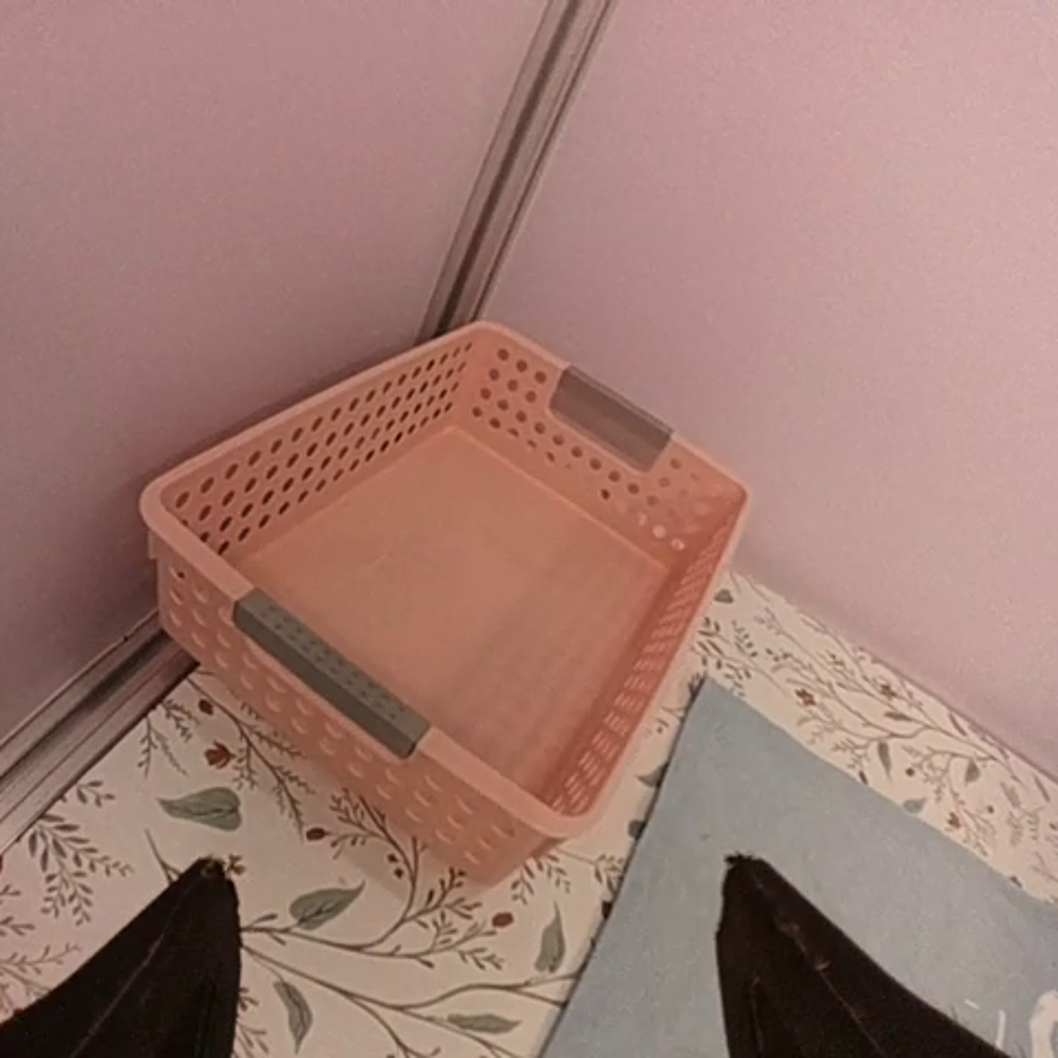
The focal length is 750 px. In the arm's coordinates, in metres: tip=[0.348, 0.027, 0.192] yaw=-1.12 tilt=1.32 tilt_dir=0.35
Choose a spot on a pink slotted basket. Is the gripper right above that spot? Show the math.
Pink slotted basket: pixel (446, 567)
Going straight down, the gripper lands at: (285, 1055)
Error right in the picture ≈ 0.052 m
Error up in the picture ≈ 0.261 m
Picture right, in the arm's axes = (cos(yaw), sin(yaw)) = (cos(-1.12), sin(-1.12)) = (0.436, -0.900)
Picture up, in the arm's axes = (-sin(yaw), cos(yaw)) = (0.900, 0.436)
Move = error right * picture right + error up * picture up = 0.052 * (0.436, -0.900) + 0.261 * (0.900, 0.436) = (0.258, 0.067) m
Target = tip + move = (0.348, 0.027) + (0.258, 0.067) = (0.606, 0.094) m
Distance to move = sqrt(0.258^2 + 0.067^2) = 0.267 m
Lined up (within 0.02 m)? 0.267 >= 0.02, so no
